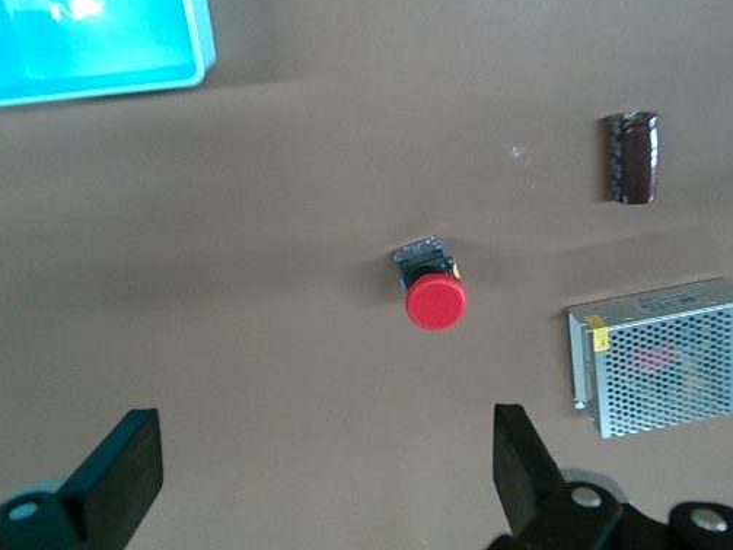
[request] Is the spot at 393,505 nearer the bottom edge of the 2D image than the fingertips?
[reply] Yes
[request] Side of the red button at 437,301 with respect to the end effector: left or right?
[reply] right
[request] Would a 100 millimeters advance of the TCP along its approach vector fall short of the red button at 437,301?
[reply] Yes
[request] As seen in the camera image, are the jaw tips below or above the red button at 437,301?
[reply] Below
